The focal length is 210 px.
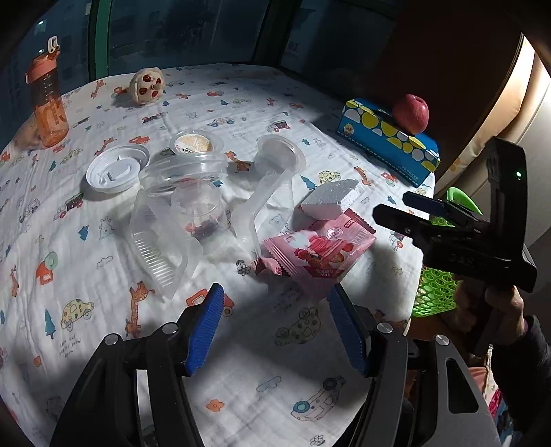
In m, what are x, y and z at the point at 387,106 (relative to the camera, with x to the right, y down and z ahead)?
(0.293, -0.332, 0.422)

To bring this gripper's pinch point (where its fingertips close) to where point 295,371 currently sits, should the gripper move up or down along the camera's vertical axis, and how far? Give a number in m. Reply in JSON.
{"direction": "down", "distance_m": 0.081}

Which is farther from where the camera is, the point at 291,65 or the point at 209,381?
the point at 291,65

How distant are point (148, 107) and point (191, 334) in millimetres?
463

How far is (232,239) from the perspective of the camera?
0.691 ft

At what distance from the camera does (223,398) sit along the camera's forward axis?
0.415 ft

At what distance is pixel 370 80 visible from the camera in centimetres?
40.8

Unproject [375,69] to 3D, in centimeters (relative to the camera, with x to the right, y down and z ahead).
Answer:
(26.0, -42.6, 37.9)

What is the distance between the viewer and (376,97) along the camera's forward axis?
0.428 meters

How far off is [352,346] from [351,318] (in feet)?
0.042

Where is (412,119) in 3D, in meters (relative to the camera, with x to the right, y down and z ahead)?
(0.259, -0.217, 0.295)

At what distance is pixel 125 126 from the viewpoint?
28.0cm

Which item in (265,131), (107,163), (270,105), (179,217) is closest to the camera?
(179,217)

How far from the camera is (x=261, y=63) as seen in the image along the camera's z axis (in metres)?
0.643

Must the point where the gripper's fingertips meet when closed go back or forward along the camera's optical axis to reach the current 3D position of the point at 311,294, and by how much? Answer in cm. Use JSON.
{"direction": "forward", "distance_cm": 4.2}

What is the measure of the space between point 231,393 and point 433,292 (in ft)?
1.363

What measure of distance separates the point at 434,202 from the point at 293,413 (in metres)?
0.257

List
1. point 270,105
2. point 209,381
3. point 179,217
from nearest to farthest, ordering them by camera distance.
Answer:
point 209,381
point 179,217
point 270,105

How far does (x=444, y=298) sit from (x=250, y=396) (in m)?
0.409

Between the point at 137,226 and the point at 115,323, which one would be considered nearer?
the point at 115,323

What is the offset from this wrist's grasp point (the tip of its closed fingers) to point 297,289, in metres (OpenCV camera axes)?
(0.021, 0.018, 0.066)

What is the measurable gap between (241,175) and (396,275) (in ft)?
0.770

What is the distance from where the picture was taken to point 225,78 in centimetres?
49.6

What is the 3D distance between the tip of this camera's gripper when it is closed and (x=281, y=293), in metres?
0.063

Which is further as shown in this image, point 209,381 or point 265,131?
point 265,131

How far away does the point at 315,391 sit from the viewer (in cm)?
14.1

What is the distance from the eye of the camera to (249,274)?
19.4 cm
